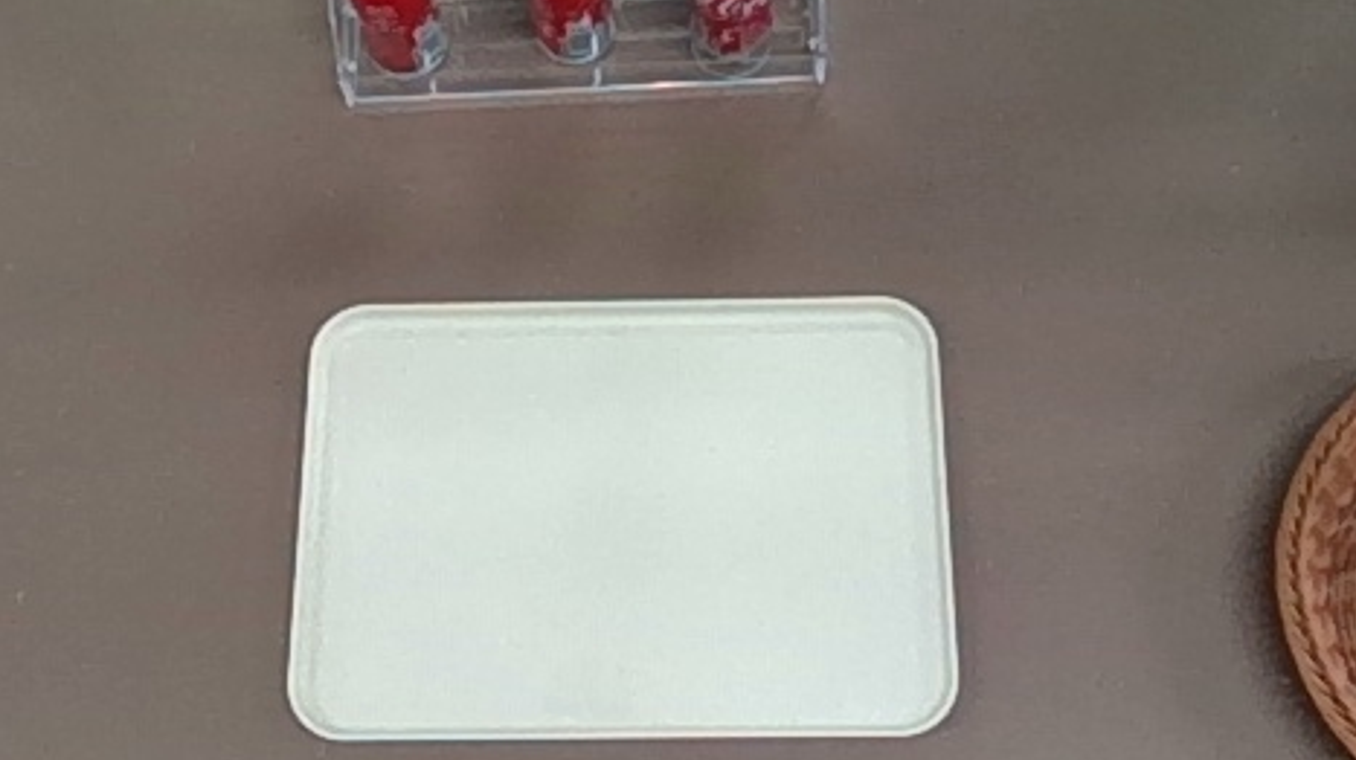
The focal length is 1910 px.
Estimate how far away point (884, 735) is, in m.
1.056
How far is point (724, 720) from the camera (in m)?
1.058
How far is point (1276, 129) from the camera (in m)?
1.192
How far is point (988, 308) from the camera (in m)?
1.152
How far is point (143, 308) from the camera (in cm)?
118.4
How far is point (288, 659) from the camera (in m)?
1.086
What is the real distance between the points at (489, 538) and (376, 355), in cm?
13.7
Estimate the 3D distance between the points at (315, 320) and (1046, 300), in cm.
44.4
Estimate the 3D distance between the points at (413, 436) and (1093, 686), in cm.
41.7
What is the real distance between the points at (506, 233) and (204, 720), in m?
0.344
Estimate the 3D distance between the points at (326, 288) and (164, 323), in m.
0.102
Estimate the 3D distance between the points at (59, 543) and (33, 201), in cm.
23.1
